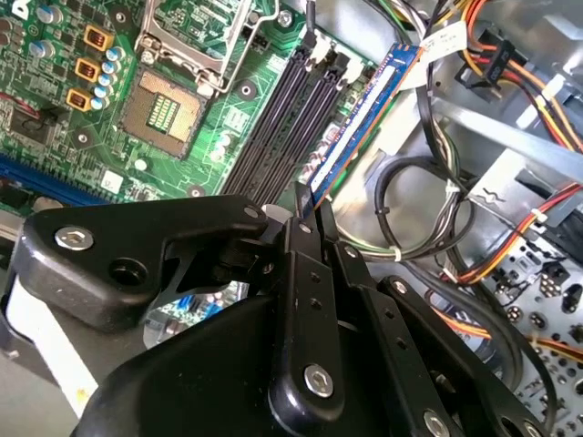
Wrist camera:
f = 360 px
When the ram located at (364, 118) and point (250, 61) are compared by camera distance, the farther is point (250, 61).
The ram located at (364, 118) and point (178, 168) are 13.5 cm apart.
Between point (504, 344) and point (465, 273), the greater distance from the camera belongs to point (465, 273).
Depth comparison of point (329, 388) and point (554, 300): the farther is point (554, 300).
